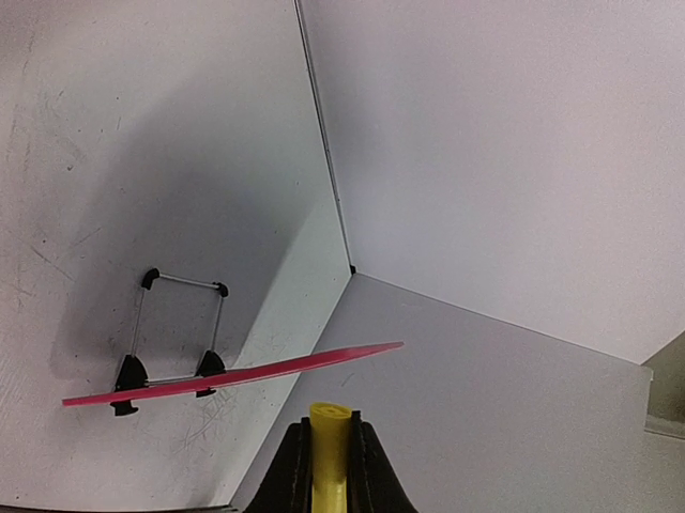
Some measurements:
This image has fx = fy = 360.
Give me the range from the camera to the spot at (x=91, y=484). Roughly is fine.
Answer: Around 13 in.
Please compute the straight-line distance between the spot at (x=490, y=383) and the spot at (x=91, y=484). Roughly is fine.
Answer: Around 35 in.
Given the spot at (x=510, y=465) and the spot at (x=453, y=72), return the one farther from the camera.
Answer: The spot at (x=510, y=465).
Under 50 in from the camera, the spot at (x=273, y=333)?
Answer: Yes.
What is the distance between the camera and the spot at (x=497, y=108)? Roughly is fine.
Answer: Around 19 in.
